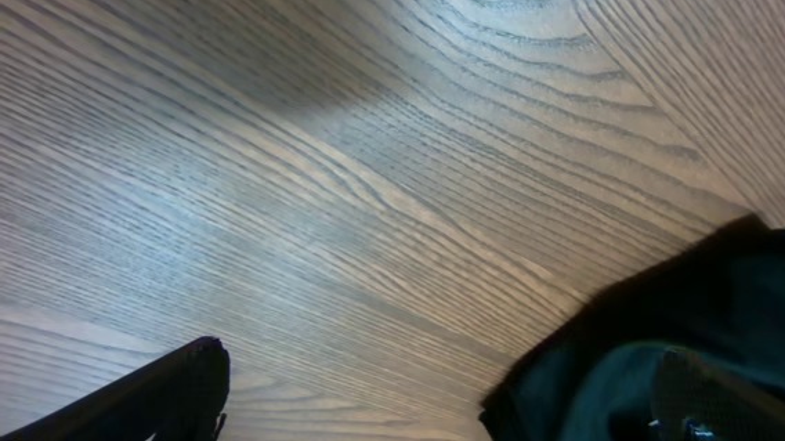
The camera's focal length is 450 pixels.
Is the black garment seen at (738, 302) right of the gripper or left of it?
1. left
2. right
2. right

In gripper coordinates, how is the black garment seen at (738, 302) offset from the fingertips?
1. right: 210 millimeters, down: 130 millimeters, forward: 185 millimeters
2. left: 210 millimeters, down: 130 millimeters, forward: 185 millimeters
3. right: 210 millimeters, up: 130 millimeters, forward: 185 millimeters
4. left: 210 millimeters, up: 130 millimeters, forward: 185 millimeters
1. right: 210 millimeters, down: 130 millimeters, forward: 185 millimeters

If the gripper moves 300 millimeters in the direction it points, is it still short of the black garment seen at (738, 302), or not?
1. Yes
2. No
2. No

